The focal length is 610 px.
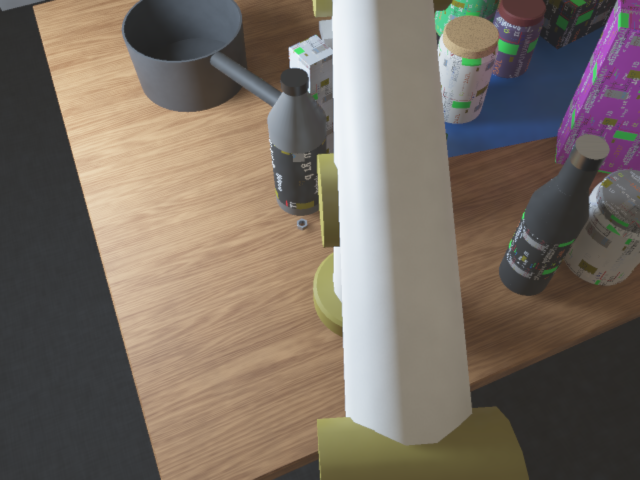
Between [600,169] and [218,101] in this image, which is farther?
[218,101]

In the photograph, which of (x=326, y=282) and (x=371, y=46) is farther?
(x=326, y=282)

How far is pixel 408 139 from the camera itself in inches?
13.34

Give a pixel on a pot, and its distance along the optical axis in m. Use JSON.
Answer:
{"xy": [189, 40], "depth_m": 0.984}

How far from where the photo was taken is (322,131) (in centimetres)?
68.8

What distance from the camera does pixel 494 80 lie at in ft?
3.06

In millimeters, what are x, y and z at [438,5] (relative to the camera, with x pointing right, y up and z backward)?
(82, 162, -423)

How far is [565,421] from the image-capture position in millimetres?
1452

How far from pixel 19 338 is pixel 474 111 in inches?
51.36

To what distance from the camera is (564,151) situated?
0.82m

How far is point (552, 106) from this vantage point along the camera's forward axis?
0.90m

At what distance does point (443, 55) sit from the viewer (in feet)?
2.63

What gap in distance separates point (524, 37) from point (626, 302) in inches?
15.49

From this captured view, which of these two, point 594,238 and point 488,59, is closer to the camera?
point 594,238

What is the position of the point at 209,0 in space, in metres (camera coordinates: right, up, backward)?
(-0.167, 0.363, -0.925)

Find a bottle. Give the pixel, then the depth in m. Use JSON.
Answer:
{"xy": [296, 144], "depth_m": 0.682}

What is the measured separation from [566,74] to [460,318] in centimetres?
74.7

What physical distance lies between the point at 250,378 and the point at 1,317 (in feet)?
3.98

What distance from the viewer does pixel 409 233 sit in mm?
321
